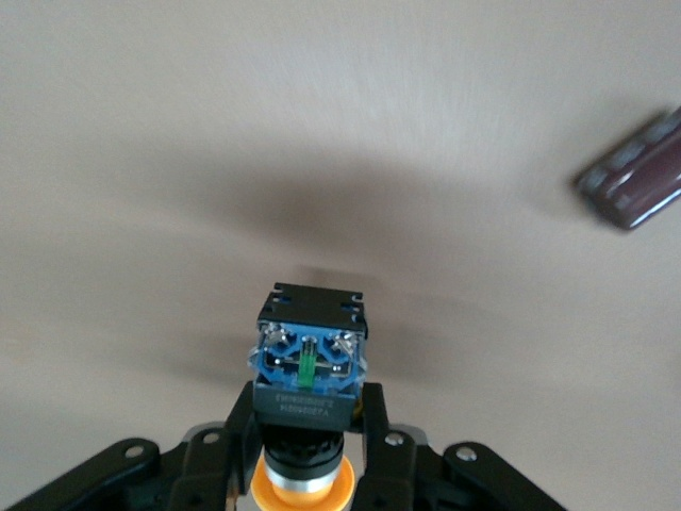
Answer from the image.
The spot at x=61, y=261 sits 8.1 inches from the camera.
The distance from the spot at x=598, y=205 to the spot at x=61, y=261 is 10.0 inches.
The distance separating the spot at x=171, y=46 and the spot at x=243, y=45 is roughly 1.2 inches.
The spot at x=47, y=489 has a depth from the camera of 3.8 inches.
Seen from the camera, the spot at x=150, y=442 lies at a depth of 4.5 inches.
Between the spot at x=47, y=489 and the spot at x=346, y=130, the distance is 6.2 inches.
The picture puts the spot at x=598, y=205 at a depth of 6.8 inches.
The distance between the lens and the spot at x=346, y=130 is 7.2 inches.
